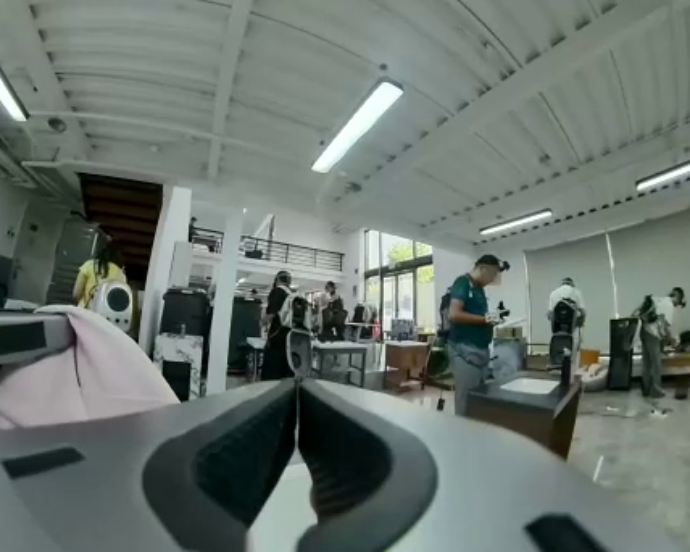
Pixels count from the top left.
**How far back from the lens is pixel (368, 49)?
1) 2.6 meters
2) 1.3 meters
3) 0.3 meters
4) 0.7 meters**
2

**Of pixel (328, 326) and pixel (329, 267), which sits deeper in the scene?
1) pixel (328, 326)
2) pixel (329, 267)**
2

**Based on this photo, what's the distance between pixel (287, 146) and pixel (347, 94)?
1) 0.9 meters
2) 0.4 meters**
1

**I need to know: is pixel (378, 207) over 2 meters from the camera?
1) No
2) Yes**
2

